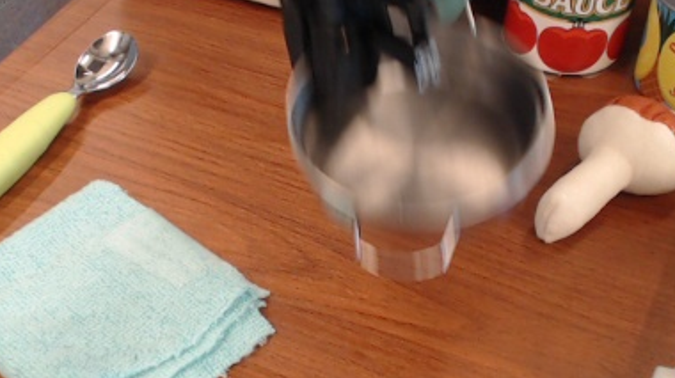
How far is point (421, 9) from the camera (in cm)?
37.8
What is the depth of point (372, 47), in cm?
39.8
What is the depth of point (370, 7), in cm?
38.1
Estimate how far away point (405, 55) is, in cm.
39.0
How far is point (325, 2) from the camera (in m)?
0.419
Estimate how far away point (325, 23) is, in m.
0.416
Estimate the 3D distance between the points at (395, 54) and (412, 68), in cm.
1.1
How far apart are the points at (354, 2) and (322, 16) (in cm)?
3.2
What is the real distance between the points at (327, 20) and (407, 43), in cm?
4.4
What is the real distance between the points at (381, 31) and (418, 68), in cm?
2.7
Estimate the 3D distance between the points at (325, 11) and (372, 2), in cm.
3.6
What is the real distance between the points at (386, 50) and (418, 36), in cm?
1.7
